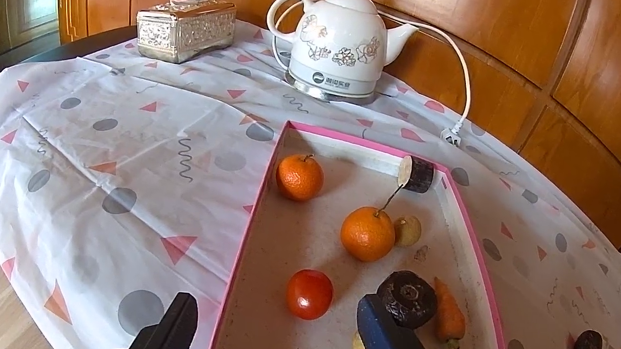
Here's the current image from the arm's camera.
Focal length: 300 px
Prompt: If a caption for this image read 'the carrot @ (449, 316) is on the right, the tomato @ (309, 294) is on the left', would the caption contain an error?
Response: no

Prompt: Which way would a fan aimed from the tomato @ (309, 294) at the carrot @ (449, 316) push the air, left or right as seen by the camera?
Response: right

